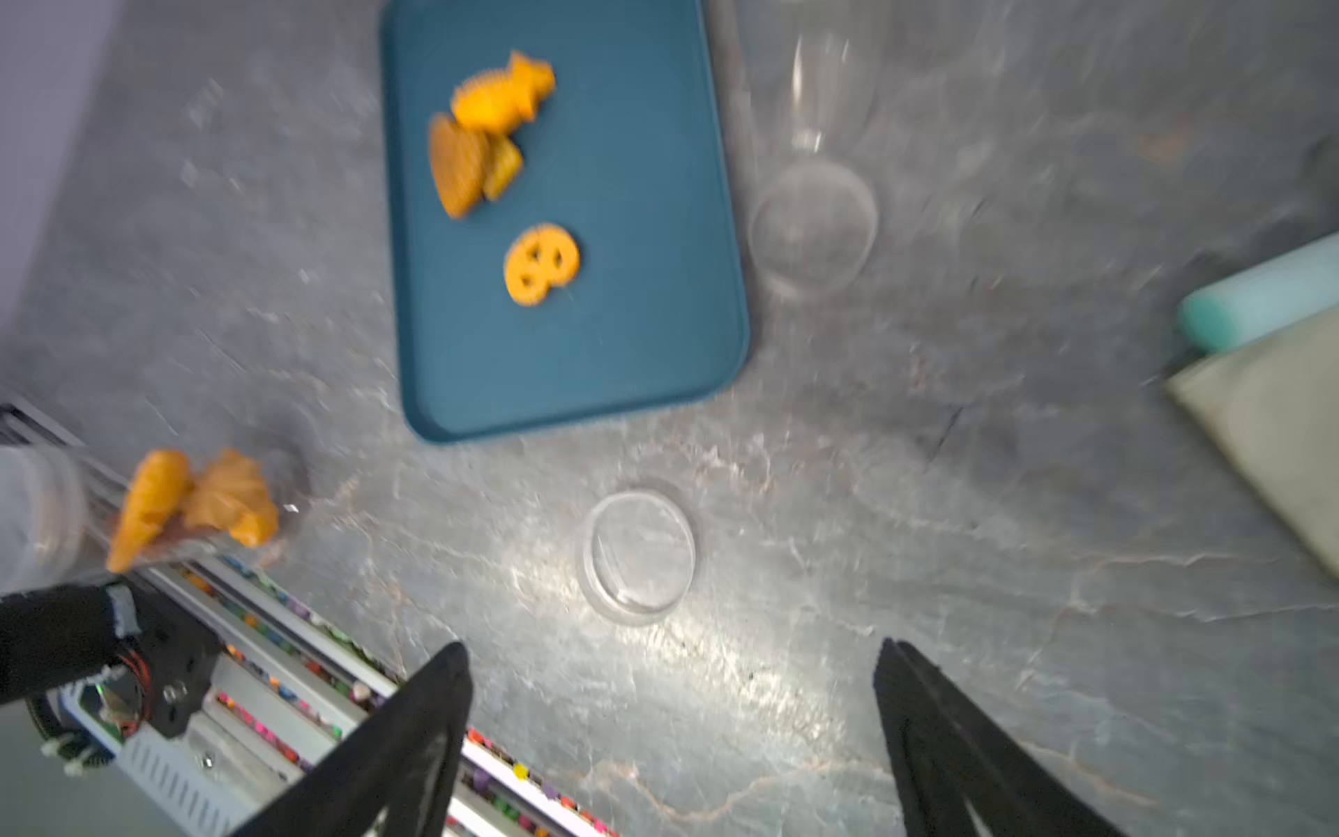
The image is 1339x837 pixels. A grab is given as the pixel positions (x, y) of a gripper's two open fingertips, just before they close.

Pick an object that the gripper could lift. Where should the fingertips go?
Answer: [[527, 227], [565, 310]]

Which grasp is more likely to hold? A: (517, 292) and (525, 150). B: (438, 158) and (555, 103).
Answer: B

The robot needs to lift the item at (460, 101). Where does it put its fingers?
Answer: [[438, 210], [534, 139]]

